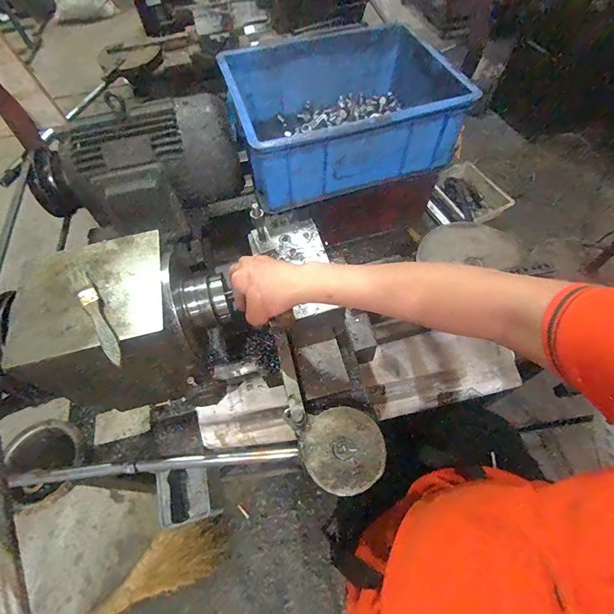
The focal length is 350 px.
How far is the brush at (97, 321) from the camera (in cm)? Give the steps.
Opposite edges: (75, 269), (121, 365)
Physical size across the line of sight ≈ 12.0 cm
Size in the image = sqrt((121 - 75)^2 + (365 - 269)^2) = 106 px
Depth = focal length * physical size / size in the image = 350 * 12.0 / 106 = 39.6 cm
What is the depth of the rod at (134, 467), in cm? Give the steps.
Opposite edges: (7, 481), (298, 452)
Physical size across the line of sight ≈ 37.8 cm
Size in the image = sqrt((298 - 7)^2 + (481 - 452)^2) = 292 px
Depth = focal length * physical size / size in the image = 350 * 37.8 / 292 = 45.3 cm
